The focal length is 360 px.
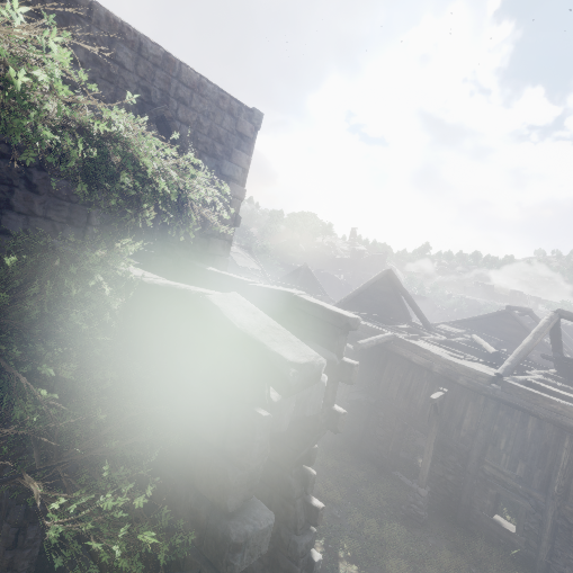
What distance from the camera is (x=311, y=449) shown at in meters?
6.66

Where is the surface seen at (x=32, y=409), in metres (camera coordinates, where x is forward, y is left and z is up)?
(2.54, 1.78, -0.85)

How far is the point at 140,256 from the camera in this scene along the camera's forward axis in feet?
40.7

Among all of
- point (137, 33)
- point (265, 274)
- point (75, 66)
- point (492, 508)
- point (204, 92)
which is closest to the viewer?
point (75, 66)

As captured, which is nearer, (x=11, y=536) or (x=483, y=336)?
(x=11, y=536)

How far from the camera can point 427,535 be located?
13.2 m

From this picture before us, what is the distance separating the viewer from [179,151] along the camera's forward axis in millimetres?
8233

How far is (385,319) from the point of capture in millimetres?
23506

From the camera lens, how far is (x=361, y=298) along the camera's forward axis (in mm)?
23063

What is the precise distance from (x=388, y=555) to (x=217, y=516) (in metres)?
11.1

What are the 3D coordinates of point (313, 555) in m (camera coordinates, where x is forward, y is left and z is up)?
(6.52, -0.44, -4.55)

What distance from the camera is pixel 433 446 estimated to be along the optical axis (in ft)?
44.3

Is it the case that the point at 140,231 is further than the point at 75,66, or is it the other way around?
the point at 140,231

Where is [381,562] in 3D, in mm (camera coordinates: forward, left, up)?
(11265, -2733, -8011)

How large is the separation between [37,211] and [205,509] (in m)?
5.99

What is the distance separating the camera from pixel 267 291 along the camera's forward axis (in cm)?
711

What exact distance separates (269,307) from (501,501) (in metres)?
16.2

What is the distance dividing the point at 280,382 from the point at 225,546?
138 centimetres

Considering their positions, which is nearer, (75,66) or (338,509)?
(75,66)

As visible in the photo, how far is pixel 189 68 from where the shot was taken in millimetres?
7964

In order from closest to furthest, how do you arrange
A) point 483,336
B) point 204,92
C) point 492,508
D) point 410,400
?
point 204,92 → point 492,508 → point 410,400 → point 483,336

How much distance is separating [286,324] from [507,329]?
28.3 metres

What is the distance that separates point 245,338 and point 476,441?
14.4m
